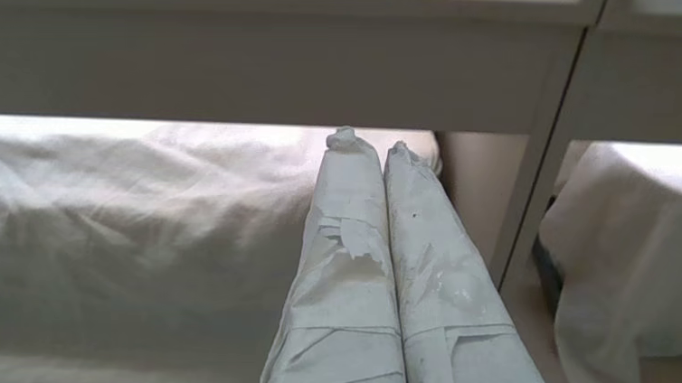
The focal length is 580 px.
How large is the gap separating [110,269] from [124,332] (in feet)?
0.274

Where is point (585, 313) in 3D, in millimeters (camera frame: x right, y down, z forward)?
(304, 152, 729)

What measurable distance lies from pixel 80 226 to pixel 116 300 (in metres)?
0.097

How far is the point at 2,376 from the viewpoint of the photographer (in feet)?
2.277

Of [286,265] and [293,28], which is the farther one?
[286,265]

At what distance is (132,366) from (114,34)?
45.9 cm

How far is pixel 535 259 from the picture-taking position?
846 millimetres

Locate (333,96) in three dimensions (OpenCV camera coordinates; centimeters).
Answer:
(-0.5, -6.7, 41.4)

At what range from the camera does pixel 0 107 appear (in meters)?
0.428

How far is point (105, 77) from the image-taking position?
1.329 ft

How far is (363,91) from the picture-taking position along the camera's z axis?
41.1 centimetres

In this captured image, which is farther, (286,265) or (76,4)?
(286,265)

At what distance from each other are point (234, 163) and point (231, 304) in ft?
0.543

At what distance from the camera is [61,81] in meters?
0.409

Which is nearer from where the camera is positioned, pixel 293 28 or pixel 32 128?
pixel 293 28

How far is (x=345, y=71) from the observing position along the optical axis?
400mm

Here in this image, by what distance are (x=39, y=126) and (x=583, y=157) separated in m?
0.654

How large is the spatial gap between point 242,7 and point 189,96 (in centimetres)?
8.2

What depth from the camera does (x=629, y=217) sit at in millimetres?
676

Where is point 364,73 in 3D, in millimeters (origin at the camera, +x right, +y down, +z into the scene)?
(16, -80, 401)

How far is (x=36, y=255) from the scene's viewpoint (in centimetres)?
67.9
